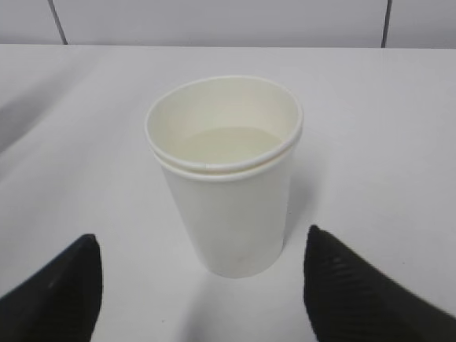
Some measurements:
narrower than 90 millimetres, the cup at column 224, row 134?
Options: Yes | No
Yes

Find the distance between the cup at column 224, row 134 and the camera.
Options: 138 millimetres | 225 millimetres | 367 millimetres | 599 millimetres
225 millimetres

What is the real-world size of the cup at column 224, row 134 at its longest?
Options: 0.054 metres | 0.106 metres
0.106 metres

